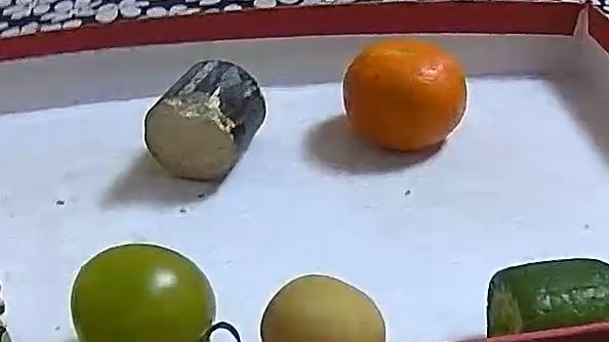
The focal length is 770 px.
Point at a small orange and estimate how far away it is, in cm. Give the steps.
Pixel: (404, 89)
Edge pixels: (343, 94), (467, 94)
Span in pixels = 467 - 343 = 124 px
Actual span ≈ 4.3 cm
Distance = focal length × actual span / span in pixels = 770 × 4.3 / 124 = 26.7 cm
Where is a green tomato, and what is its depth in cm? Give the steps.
Pixel: (143, 306)
Edge pixels: (71, 310), (214, 302)
Span in pixels = √((214 - 71)² + (310 - 302)²) = 143 px
Actual span ≈ 3.5 cm
Distance = focal length × actual span / span in pixels = 770 × 3.5 / 143 = 18.8 cm
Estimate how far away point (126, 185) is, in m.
0.265
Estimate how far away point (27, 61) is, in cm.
30.3
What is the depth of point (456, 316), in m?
0.204
